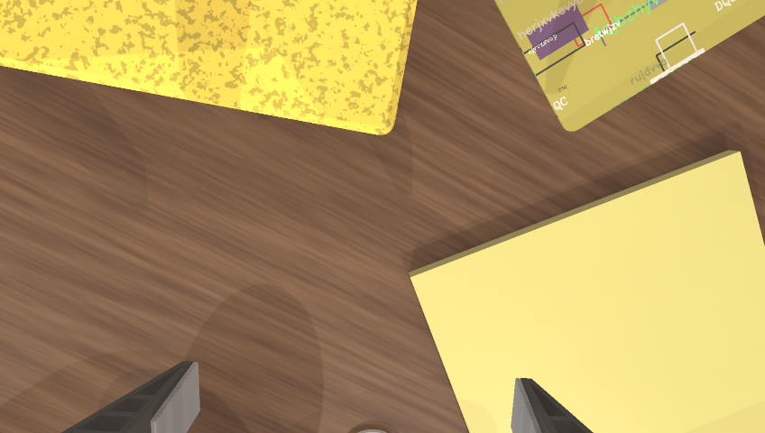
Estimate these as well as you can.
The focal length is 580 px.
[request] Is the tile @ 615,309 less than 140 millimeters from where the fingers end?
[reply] yep
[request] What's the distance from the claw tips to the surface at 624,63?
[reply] 120 millimeters
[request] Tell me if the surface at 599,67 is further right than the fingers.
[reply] yep
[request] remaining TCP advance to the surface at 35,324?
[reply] 35 millimeters
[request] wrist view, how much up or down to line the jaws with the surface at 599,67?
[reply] up 75 millimeters
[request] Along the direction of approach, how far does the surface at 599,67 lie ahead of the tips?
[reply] 54 millimeters
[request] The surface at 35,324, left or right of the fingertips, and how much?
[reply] left 98 millimeters
